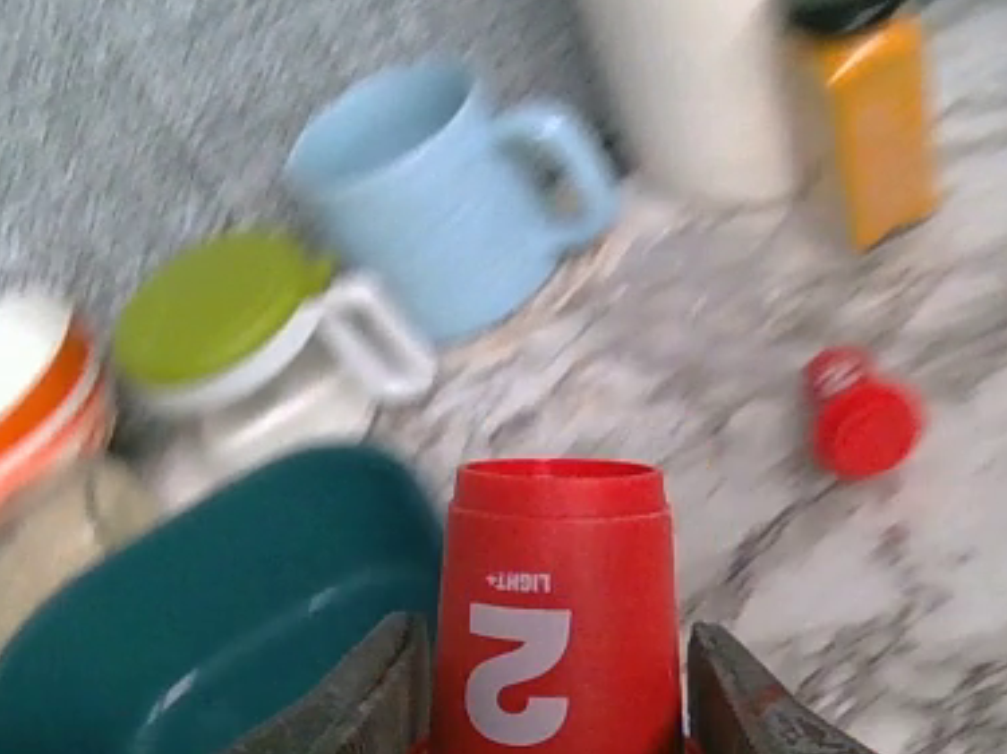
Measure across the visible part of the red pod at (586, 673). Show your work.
Physical span ≈ 2.8 cm
Edge pixels: (436, 673), (678, 673)
Span in the image = 678 − 436 = 242 px
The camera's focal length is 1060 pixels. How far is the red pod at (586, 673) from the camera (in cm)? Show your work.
Depth = focal length × physical span ÷ span in the image = 1060 × 2.8 ÷ 242 = 12.3 cm
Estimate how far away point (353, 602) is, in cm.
38.8
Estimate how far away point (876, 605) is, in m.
0.329
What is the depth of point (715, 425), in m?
0.396
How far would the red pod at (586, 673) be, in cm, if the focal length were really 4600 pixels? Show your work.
Depth = focal length × physical span ÷ span in the image = 4600 × 2.8 ÷ 242 = 53.2 cm
